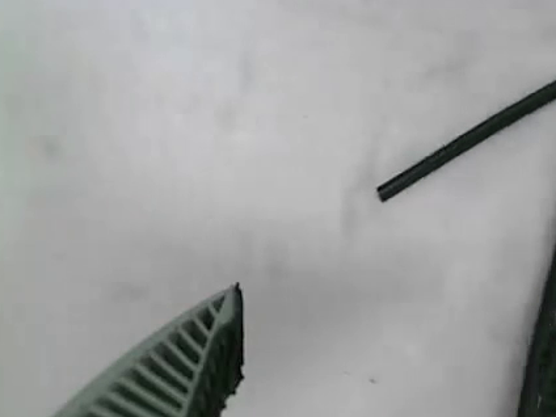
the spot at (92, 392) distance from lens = 9.5 cm.
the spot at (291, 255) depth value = 14.8 cm.
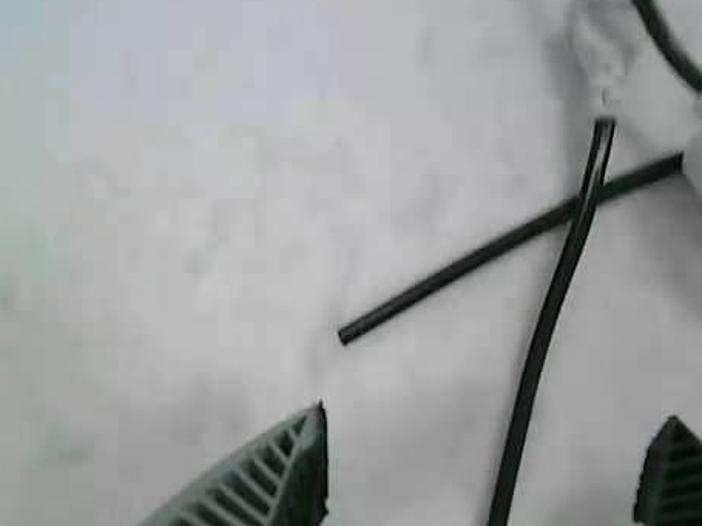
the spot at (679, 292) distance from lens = 15.8 cm.
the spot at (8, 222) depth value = 18.5 cm.
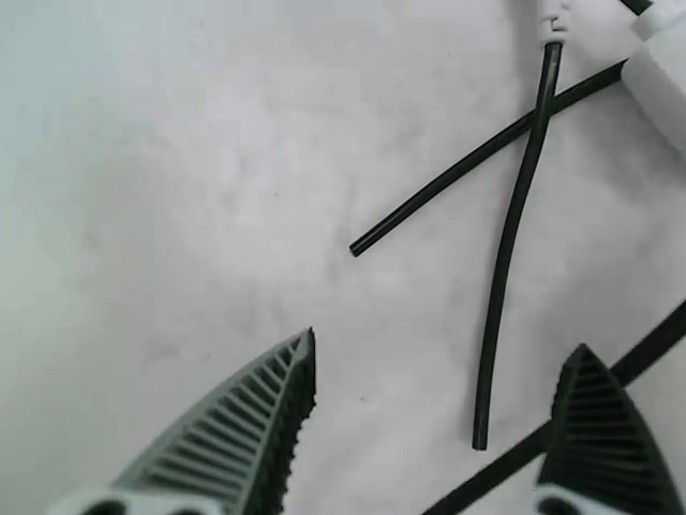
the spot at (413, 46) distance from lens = 14.8 cm.
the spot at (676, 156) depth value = 13.5 cm.
